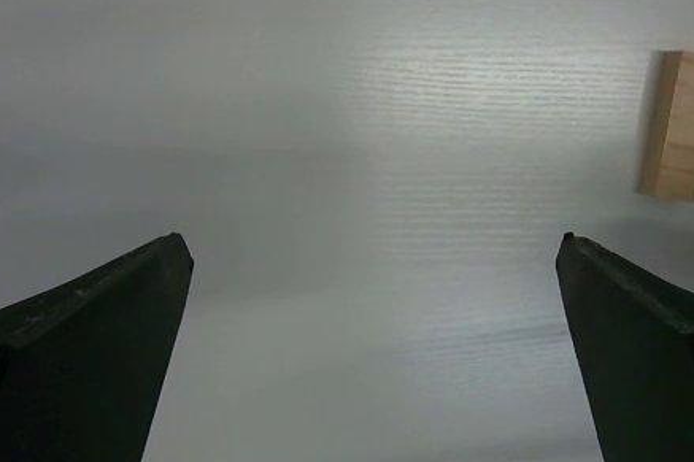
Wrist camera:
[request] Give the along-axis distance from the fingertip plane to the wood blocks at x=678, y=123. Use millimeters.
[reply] 137 mm forward.
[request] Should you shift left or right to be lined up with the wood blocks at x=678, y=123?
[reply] Right, as far as I can tell.
